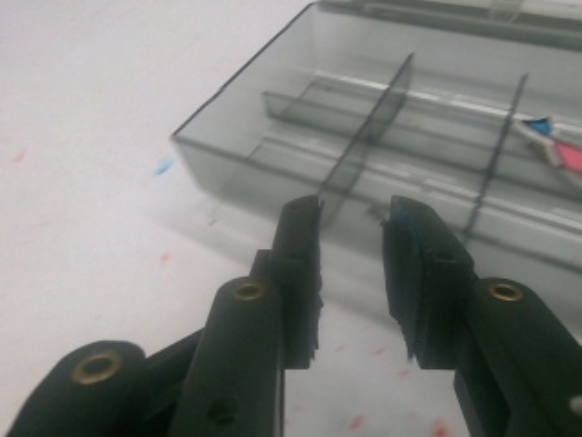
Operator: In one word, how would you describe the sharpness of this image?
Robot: Blurry
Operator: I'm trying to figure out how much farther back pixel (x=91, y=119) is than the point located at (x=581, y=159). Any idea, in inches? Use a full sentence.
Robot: Taking the point located at (x=581, y=159) as the reference, pixel (x=91, y=119) is farther away by 3.4 inches.
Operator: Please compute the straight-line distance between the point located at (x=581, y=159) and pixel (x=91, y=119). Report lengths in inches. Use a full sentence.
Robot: The segment joining the point located at (x=581, y=159) and pixel (x=91, y=119) has a length of 10.9 inches.
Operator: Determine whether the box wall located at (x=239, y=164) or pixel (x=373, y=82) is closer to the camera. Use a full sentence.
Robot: Between the box wall located at (x=239, y=164) and pixel (x=373, y=82), the one that comes first in depth is the box wall located at (x=239, y=164).
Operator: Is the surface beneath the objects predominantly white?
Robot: Yes, it is mostly white.
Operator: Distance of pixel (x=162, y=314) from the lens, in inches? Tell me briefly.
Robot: Pixel (x=162, y=314) appears at a camera distance of 6.6 inches.
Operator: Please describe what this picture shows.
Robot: The picture shows a dark two-fingered gripper in front of a transparent, divided plastic container on a white surface marked with red and blue specks.
